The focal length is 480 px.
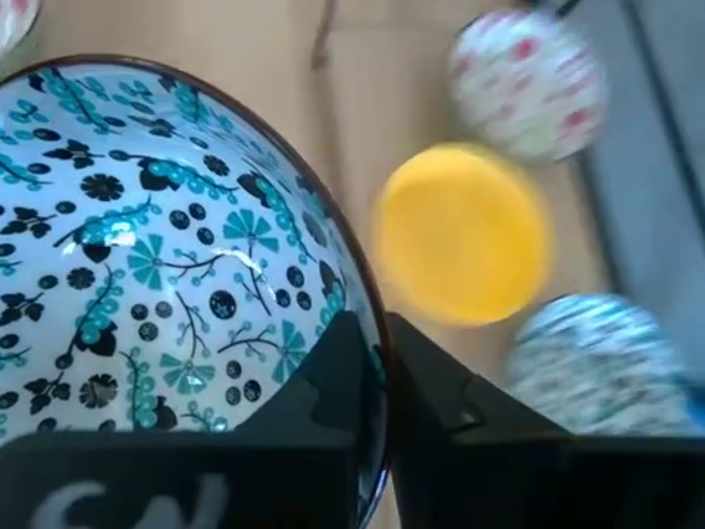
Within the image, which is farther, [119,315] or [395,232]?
[395,232]

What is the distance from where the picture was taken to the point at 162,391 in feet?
0.497

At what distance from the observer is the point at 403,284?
0.362m

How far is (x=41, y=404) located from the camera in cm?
14.5

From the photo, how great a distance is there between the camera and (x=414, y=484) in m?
0.073

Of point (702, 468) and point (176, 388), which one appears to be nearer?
point (702, 468)

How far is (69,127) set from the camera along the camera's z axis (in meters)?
0.128

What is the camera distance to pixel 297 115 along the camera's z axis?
15.77 inches

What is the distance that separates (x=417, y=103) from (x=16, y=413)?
372mm

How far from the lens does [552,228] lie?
449 mm

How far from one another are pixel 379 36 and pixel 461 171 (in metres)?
0.158

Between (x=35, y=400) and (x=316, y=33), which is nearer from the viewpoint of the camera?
(x=35, y=400)

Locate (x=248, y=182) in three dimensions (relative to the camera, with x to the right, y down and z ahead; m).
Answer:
(-0.030, -0.024, 0.136)

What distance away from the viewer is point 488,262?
39.3 centimetres

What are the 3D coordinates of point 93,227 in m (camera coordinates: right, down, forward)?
(-0.084, -0.012, 0.148)

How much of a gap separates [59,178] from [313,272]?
0.274 ft

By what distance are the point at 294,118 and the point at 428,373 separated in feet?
1.176
